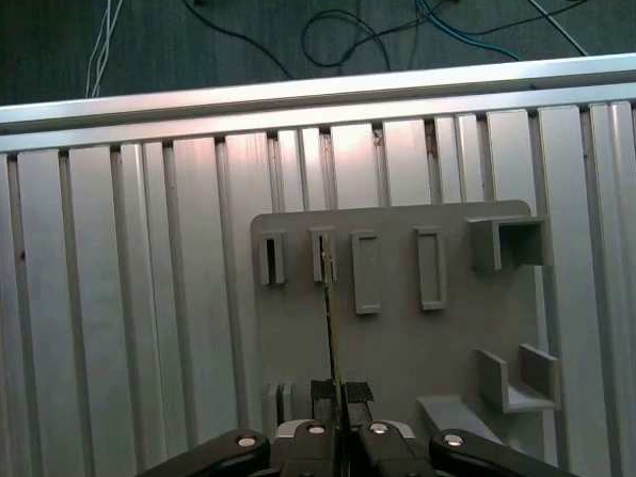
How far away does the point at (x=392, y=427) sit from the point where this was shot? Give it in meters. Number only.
0.112
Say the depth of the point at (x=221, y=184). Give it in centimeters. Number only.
32.2
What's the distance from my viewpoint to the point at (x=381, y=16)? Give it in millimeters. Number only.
1155
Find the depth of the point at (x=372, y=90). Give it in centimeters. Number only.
31.7
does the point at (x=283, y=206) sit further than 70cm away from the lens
no
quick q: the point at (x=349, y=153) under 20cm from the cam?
no
